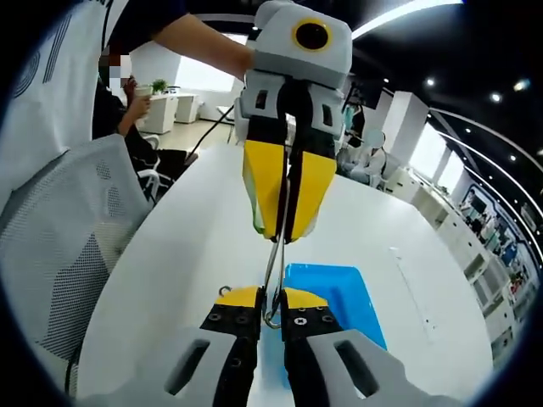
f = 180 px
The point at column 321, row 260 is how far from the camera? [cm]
~31.6 cm
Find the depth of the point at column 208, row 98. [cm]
~360.3 cm
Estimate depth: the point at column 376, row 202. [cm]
~66.4 cm
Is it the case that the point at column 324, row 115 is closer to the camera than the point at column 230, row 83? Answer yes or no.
yes
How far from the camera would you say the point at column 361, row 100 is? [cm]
~144.4 cm
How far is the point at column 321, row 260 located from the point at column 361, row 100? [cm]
~183.8 cm
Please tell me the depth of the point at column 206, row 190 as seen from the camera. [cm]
~39.3 cm
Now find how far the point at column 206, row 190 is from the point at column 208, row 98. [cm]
~438.6 cm
